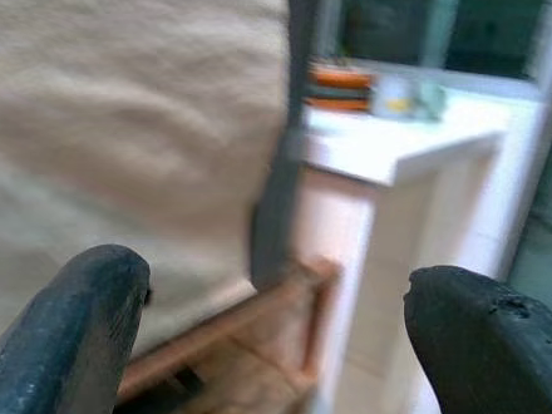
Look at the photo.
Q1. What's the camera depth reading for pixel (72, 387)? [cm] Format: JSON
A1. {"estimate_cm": 6.1}

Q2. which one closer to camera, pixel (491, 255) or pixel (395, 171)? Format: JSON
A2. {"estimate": "pixel (395, 171)"}

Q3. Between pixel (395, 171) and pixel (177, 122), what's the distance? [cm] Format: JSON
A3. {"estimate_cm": 33.9}

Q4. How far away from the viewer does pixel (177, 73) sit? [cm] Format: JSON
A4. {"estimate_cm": 36.3}

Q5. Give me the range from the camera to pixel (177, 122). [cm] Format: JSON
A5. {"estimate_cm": 37.4}

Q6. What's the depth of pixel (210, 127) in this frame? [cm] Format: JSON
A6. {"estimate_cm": 40.1}

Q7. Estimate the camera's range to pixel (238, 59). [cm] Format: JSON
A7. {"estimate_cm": 40.6}

